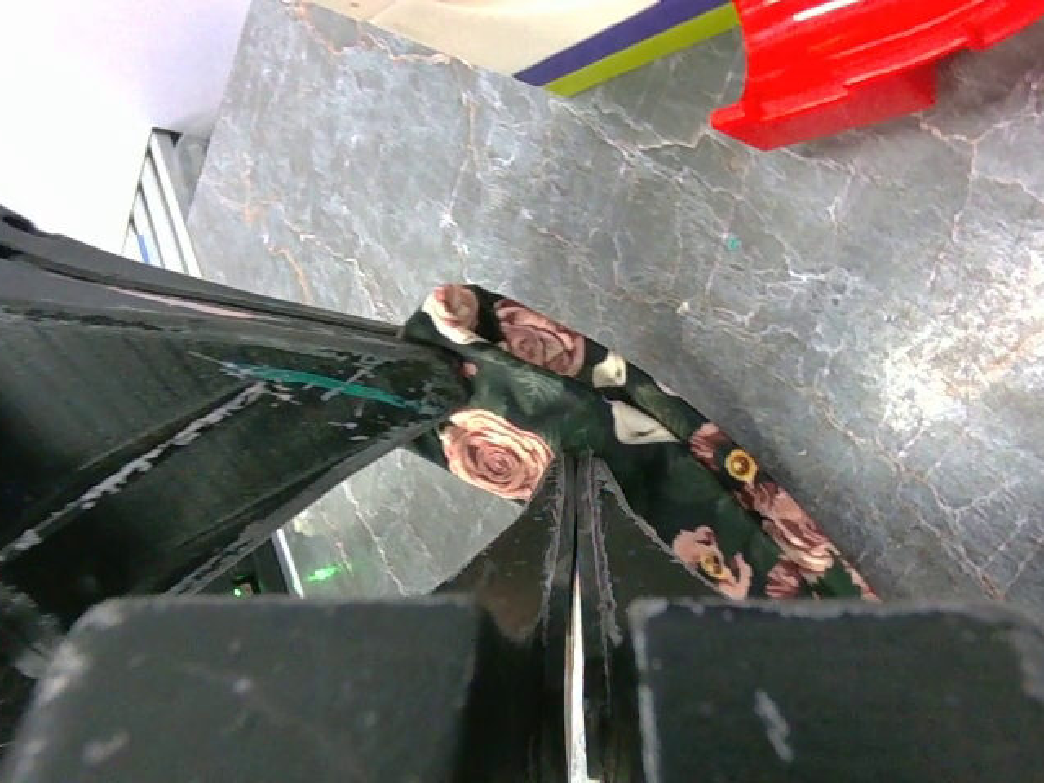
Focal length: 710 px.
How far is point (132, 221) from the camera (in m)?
0.486
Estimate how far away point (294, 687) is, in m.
0.031
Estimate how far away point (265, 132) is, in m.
0.328
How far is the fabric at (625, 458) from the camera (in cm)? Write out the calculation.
Actual size ≈ 8.5 cm
Edges: (464, 378), (860, 576)
Size in pixels = √((860 − 464)² + (576 − 378)²) = 443 px
Depth = focal length × actual size / size in pixels = 710 × 8.5 / 443 = 13.6 cm
